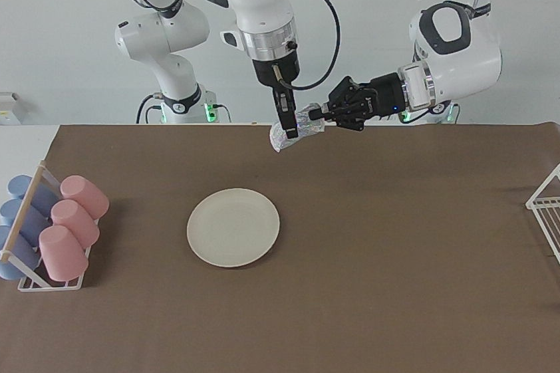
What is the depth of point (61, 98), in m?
1.90
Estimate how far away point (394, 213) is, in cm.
106.4
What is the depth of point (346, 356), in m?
0.85
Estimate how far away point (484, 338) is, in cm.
87.6
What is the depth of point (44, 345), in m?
0.85
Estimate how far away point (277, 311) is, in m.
0.90
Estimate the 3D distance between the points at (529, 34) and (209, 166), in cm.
148.4
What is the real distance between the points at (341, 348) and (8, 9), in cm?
174.3
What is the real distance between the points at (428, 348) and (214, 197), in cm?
62.5
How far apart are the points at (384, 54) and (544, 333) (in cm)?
130.5
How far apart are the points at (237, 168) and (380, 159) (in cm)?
40.5
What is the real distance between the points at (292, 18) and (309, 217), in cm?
54.1
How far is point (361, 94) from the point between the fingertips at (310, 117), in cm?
10.8
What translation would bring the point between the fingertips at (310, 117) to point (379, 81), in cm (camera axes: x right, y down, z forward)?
12.6, -5.5, -4.8
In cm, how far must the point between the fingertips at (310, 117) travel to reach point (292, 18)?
21.2
